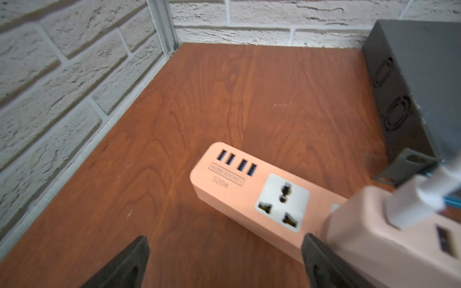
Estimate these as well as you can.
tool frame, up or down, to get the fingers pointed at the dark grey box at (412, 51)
up
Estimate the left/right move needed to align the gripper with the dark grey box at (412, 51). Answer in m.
right: 0.236 m
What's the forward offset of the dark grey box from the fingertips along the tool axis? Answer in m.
0.174 m
